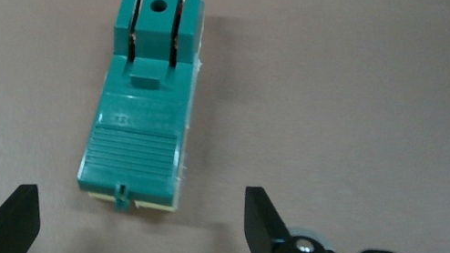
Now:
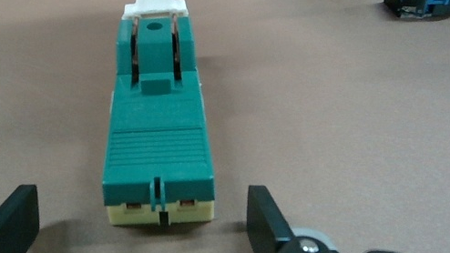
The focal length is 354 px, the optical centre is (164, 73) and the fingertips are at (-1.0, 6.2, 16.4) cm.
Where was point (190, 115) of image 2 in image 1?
[171, 120]
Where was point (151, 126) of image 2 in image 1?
[131, 127]
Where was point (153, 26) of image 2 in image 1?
[157, 6]
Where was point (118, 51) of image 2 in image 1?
[116, 34]
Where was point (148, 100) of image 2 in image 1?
[135, 94]
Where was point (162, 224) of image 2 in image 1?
[130, 208]
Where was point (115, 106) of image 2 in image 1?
[103, 94]
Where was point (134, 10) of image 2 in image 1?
out of view
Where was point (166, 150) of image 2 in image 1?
[137, 156]
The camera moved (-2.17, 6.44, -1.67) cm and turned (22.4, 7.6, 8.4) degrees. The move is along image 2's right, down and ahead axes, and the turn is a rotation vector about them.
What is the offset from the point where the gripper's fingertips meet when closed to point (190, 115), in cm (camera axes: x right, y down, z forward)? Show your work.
Match in image 1: (171, 120)
Lens distortion: small
Without the rotation = (171, 120) rotated by (-22.4, -7.6, -8.4) degrees = (140, 279)
Parallax in y = 279 − 115 = 164 px
Pixels from centre = 279 − 73 = 206 px
Depth = (focal length × move down − pixels from centre × move ahead) / parallax = (354 × 6.44 − 206 × (-1.67)) / 164 = (2279.76 − (-344.02)) / 164 = 2623.78 / 164 = 16.0 cm
Right of the camera = (x − centre x) × depth / focal length = (190 − 164) × 16.0 / 354 = 1.2 cm
Down from the camera = (y − centre y) × depth / focal length = (115 − 73) × 16.0 / 354 = 1.9 cm
Offset = (right, down, depth) − fingertips = (1.2, 1.9, 16.0) − (-1.0, 6.2, 16.4) = (2.2, -4.3, -0.4) cm
Between the fingers? no
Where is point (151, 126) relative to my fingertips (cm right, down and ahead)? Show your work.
Match in image 1: (131, 127)
Lens distortion: small
Without the rotation = (131, 127) rotated by (-22.4, -7.6, -8.4) degrees = (94, 299)
Parallax in y = 299 − 126 = 173 px
Pixels from centre = 299 − 73 = 226 px
Depth = (focal length × move down − pixels from centre × move ahead) / parallax = (354 × 6.44 − 226 × (-1.67)) / 173 = (2279.76 − (-377.42)) / 173 = 2657.18 / 173 = 15.4 cm
Right of the camera = (x − centre x) × depth / focal length = (151 − 164) × 15.4 / 354 = -0.6 cm
Down from the camera = (y − centre y) × depth / focal length = (126 − 73) × 15.4 / 354 = 2.3 cm
Offset = (right, down, depth) − fingertips = (-0.6, 2.3, 15.4) − (-1.0, 6.2, 16.4) = (0.4, -3.9, -1.0) cm
Between the fingers? no
